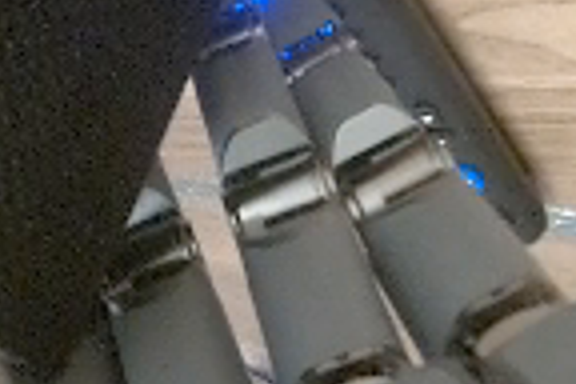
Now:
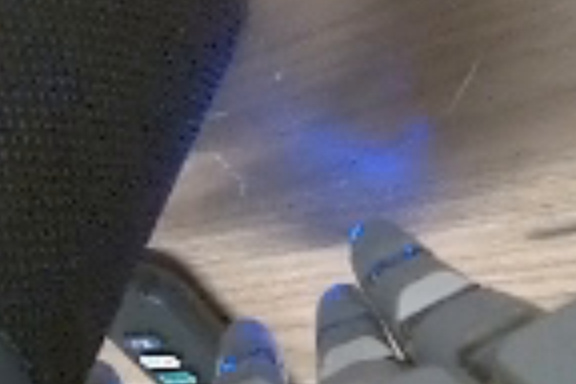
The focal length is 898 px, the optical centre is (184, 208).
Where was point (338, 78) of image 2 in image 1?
out of view
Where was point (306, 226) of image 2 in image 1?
out of view
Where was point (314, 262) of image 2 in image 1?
out of view
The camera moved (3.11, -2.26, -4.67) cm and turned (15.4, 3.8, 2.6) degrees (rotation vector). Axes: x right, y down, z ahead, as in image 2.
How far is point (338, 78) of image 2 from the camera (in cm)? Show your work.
In image 1: out of view, so can't triangulate
Depth ≈ 20.1 cm
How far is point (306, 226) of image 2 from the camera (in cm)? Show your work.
In image 1: out of view, so can't triangulate
Depth ≈ 24.6 cm
